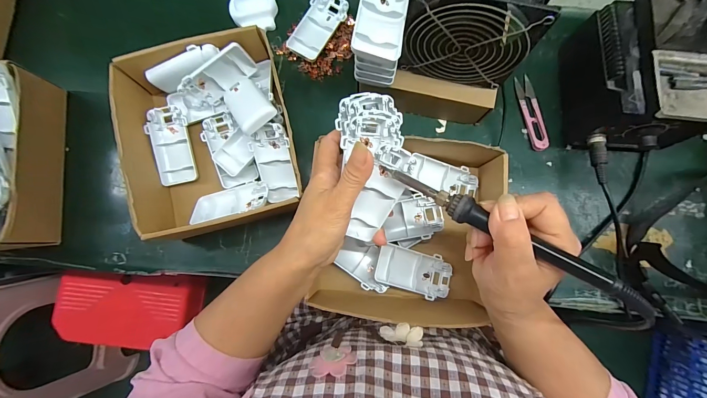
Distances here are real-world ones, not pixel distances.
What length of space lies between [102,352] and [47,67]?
3.007ft

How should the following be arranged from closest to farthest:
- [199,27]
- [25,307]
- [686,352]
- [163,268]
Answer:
1. [163,268]
2. [199,27]
3. [25,307]
4. [686,352]

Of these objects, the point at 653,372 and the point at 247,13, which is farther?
the point at 653,372

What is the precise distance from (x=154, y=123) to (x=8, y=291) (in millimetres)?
820

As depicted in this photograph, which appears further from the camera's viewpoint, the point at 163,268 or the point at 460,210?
the point at 163,268

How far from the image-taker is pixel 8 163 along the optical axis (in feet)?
1.129

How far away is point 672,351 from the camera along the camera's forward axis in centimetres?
98.6

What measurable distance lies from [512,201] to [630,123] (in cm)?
24.0

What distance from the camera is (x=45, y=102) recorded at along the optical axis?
375 millimetres

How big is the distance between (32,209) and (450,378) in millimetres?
471

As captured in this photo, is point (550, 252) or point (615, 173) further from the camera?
point (615, 173)

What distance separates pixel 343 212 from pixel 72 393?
116.7cm

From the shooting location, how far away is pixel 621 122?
1.124 feet

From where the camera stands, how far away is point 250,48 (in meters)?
0.375

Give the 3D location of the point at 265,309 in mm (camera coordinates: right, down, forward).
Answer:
(-80, 100, 279)

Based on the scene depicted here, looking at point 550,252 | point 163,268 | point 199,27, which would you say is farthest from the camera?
point 199,27

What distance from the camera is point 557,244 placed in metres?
0.222

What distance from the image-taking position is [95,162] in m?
0.420

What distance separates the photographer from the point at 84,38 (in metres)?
0.445

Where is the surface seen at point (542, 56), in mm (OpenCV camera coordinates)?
(258, -193, 418)

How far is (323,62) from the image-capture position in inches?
16.25

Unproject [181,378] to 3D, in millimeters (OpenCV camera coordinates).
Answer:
(-163, 171, 292)

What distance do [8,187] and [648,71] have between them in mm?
678
